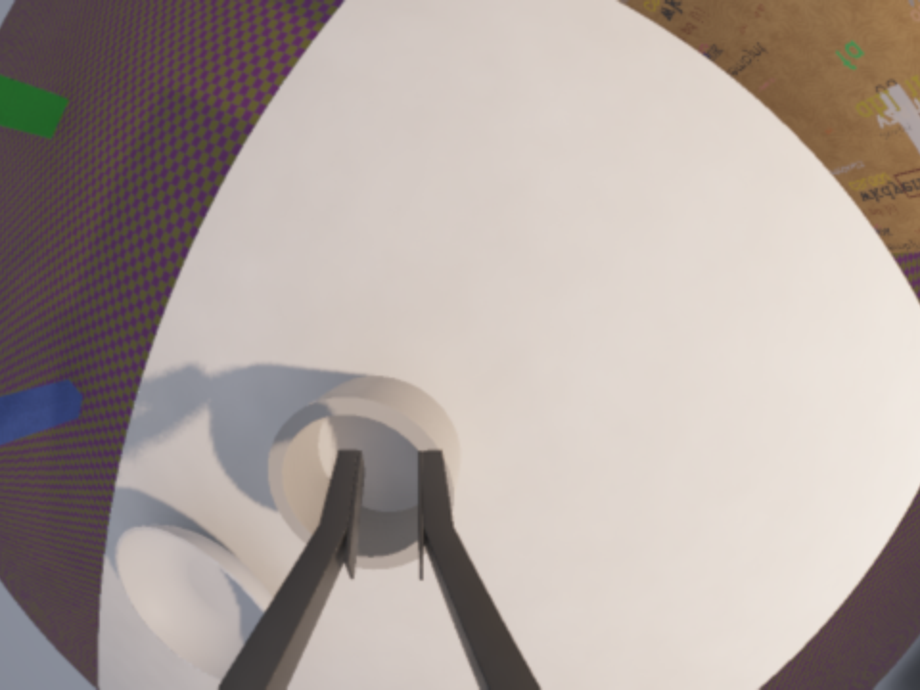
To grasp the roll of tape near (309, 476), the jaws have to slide left.
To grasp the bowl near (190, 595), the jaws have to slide left.
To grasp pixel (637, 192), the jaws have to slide right.
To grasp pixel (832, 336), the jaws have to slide right.
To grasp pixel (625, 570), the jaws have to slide right.
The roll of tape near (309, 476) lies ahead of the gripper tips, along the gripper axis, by 5 centimeters.
